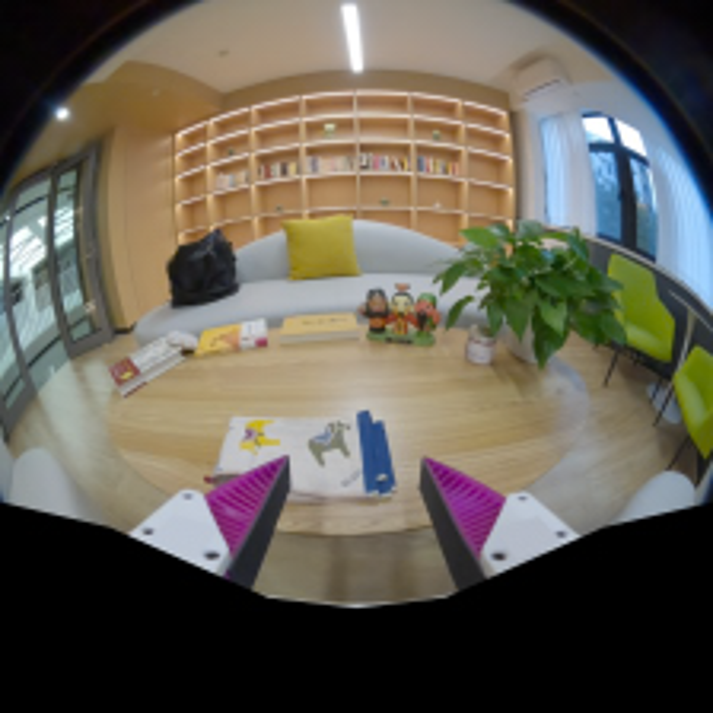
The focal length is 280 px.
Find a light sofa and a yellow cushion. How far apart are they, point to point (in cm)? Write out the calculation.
Light sofa: pixel (303, 288), depth: about 134.8 cm
Yellow cushion: pixel (319, 246), depth: about 147.6 cm
Gap in the image plane: about 28.0 cm
Depth gap = 147.6 - 134.8 = 12.8 cm
Straight-line distance = sqrt(gap in the image plane^2 + depth gap^2) = sqrt(28.0^2 + 12.8^2) = 30.8 cm
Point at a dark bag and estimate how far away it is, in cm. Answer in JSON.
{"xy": [205, 268], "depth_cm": 114.8}
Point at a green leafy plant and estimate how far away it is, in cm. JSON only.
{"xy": [526, 288], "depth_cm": 46.0}
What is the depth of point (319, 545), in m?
0.67
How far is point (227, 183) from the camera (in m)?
2.49
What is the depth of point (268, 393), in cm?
52.6
